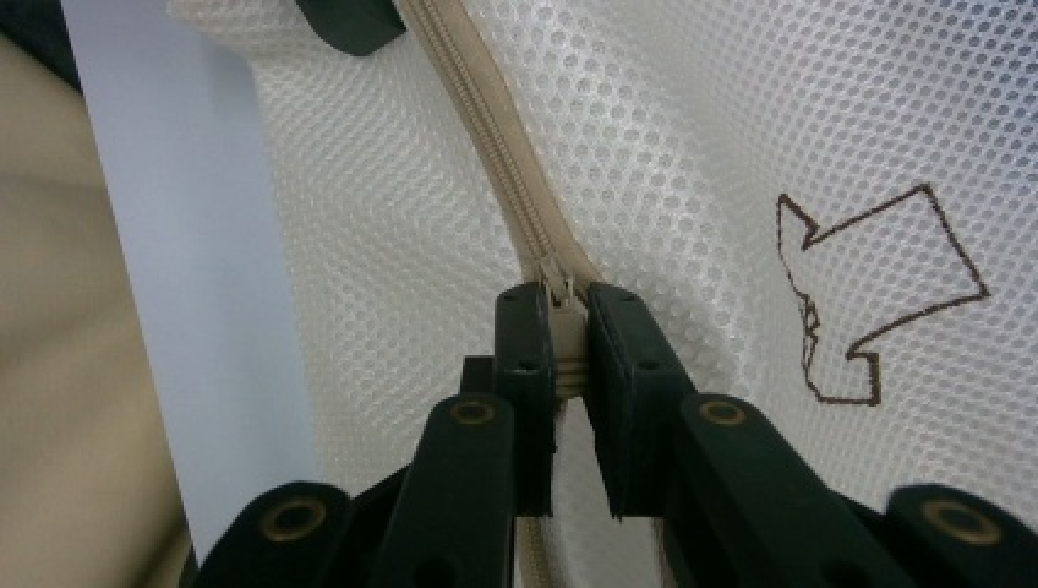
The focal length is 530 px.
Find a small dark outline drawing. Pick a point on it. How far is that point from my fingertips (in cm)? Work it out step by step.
Where the fingertips would meet: at (560, 324), depth ≈ 11.2 cm
Small dark outline drawing: at (809, 312), depth ≈ 14.9 cm
Forward = object depth - fingertip depth = 14.9 - 11.2 = 3.7 cm
Right of the fingertips ≈ 7.3 cm
Down from the fingertips ≈ -0.1 cm
Distance = √(forward² + right² + down²) = √(3.7² + 7.3² + (-0.1)²) = 8.2 cm
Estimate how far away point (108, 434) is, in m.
0.188
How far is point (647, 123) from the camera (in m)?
0.096
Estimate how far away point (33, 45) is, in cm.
21.0
